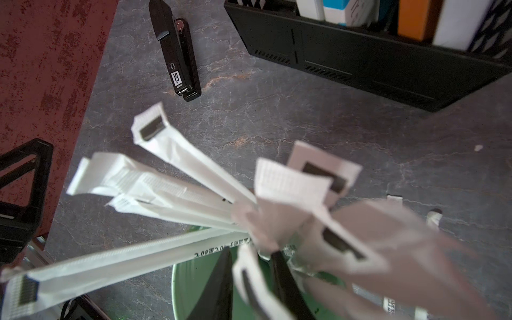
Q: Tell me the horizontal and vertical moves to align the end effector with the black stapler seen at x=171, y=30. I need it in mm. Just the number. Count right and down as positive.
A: -131, -128
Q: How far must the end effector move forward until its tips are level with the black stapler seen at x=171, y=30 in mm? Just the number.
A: 272
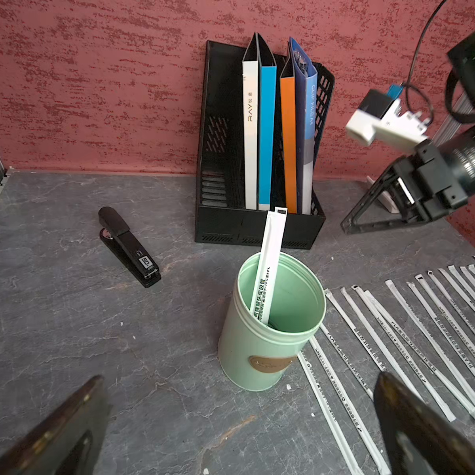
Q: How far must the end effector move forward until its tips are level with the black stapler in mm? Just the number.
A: 332
